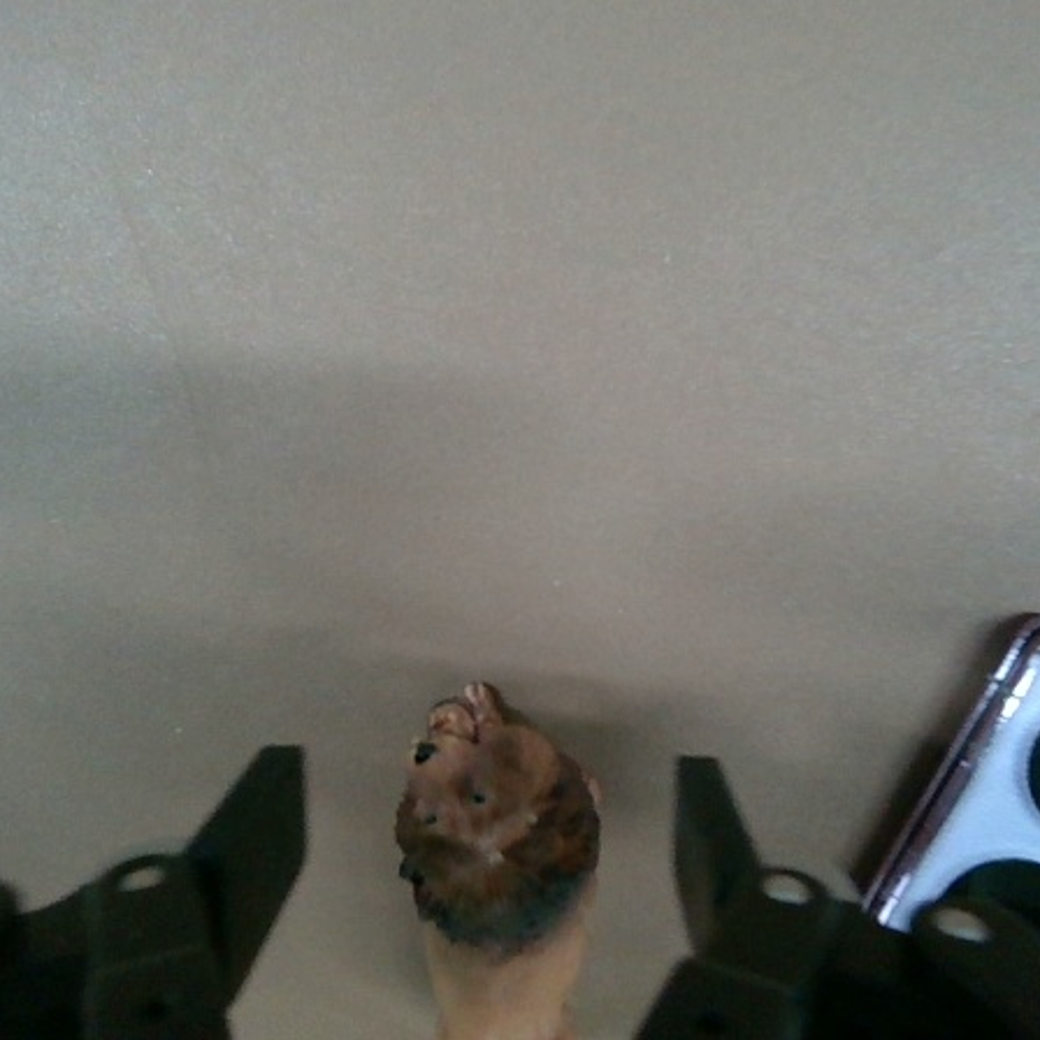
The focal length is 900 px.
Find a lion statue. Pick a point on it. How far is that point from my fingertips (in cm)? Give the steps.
Where the fingertips would meet: at (489, 833), depth: about 16.4 cm
Lion statue: at (500, 832), depth: about 14.0 cm
Ahead = object depth - fingertip depth = 14.0 - 16.4 = -2.4 cm
Right of the fingertips: about 0.3 cm
Down from the fingertips: about -0.9 cm
Distance = sqrt(ahead^2 + right^2 + down^2) = sqrt((-2.4)^2 + 0.3^2 + (-0.9)^2) = 2.6 cm
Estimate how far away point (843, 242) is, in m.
0.182
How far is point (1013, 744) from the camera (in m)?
0.174
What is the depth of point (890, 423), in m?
0.185
